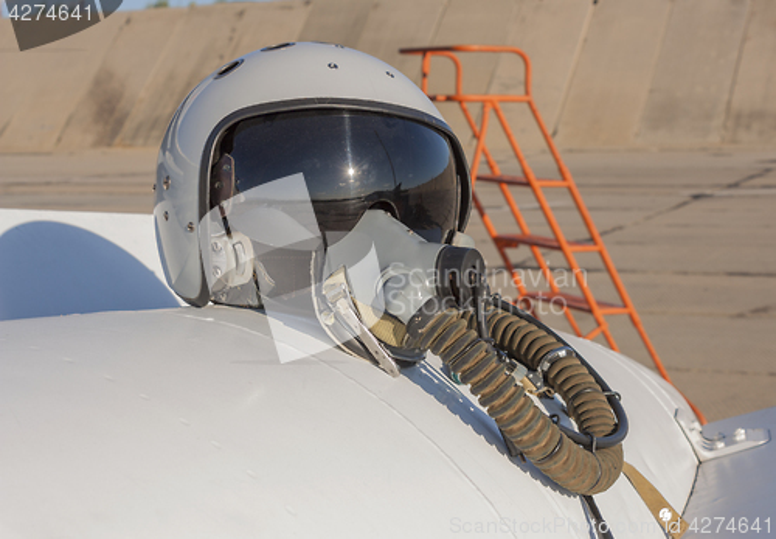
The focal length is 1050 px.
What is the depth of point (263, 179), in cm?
94.5
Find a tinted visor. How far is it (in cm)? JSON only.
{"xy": [346, 168], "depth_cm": 93.5}
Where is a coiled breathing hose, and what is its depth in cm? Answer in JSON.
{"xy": [516, 399], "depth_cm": 78.4}
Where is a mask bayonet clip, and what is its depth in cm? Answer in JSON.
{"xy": [354, 322], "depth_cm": 84.2}
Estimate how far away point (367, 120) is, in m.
0.963
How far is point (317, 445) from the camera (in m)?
0.732
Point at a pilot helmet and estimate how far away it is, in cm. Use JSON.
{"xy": [297, 170], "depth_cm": 93.6}
